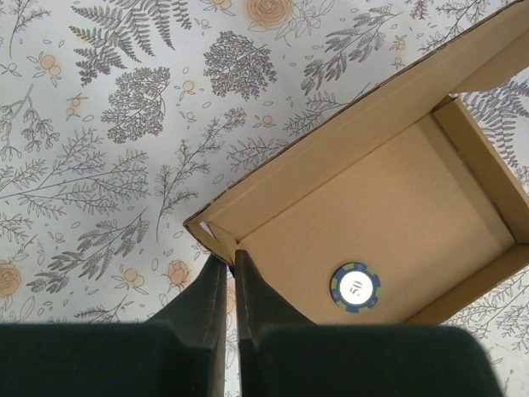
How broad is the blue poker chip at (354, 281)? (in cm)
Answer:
4.0 cm
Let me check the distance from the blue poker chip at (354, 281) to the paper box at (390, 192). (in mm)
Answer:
77 mm
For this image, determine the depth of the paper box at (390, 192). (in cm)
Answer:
29.3 cm
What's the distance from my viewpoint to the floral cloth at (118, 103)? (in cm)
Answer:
30.8 cm
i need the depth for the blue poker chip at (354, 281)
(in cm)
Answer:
28.9 cm
